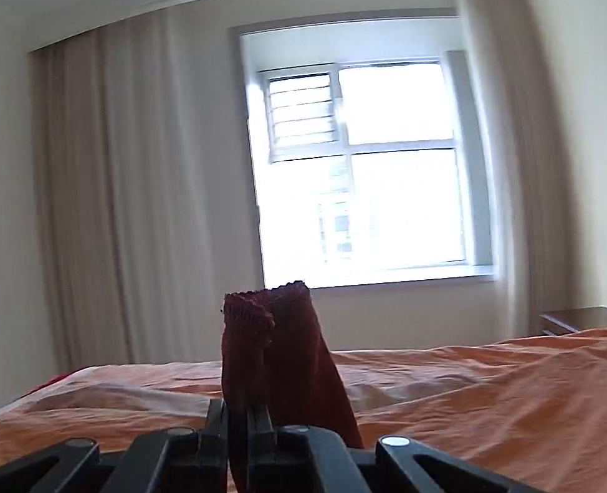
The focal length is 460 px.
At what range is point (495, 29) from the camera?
2412mm

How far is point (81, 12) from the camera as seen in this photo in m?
2.509

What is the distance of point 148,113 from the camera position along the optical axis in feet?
8.699

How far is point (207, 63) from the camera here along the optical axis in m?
2.707

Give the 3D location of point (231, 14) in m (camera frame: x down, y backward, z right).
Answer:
(-1.495, -2.673, -0.405)

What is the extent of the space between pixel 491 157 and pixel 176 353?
7.136ft

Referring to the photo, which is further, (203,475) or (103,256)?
(103,256)

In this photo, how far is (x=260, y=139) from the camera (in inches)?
115.53

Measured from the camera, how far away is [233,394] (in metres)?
0.117

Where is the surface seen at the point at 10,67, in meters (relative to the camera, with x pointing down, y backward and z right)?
(-1.234, -2.398, -1.821)

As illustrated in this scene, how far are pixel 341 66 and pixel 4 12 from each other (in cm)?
242.3

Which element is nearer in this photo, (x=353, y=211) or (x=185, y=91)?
(x=185, y=91)

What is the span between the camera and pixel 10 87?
2394mm

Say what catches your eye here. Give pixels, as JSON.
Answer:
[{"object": "window", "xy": [361, 172]}, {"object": "sleeve", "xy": [280, 353]}]

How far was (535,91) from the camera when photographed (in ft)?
7.810

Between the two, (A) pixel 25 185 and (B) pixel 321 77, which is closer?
(A) pixel 25 185

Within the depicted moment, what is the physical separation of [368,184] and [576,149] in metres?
1.538

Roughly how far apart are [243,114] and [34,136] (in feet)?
4.608
